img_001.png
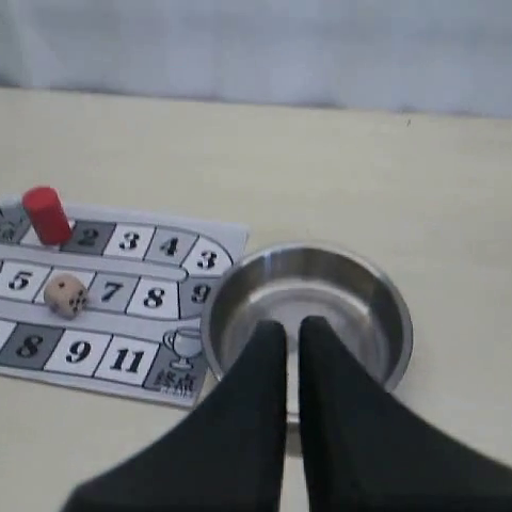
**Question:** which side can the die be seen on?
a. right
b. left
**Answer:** b

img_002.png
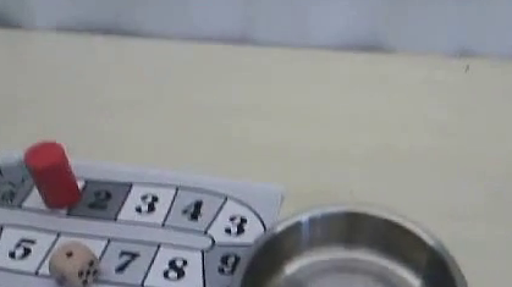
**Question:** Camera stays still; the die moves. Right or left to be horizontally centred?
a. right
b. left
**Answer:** a

